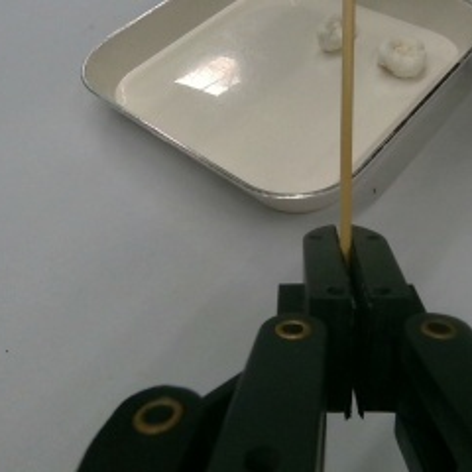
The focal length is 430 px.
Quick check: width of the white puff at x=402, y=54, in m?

roughly 0.021 m

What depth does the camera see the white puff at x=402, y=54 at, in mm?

Around 193 mm.

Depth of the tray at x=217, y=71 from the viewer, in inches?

8.4 in from the camera.

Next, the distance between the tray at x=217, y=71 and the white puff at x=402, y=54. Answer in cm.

Just about 9.0 cm.

